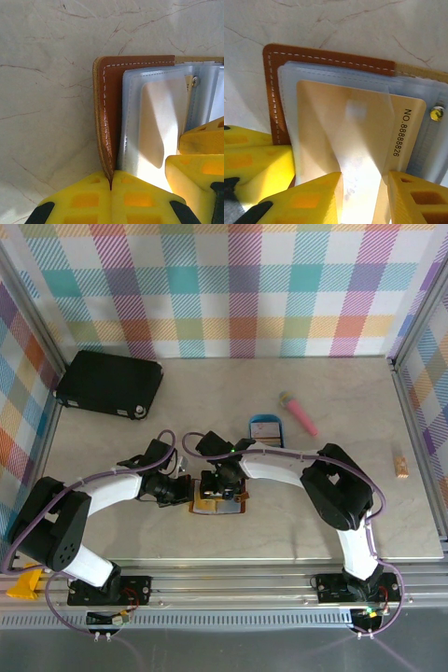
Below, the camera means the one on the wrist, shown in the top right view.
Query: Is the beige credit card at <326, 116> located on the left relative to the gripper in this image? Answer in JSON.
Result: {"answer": true}
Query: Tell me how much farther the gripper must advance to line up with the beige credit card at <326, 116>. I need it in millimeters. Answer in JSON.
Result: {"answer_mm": 7}
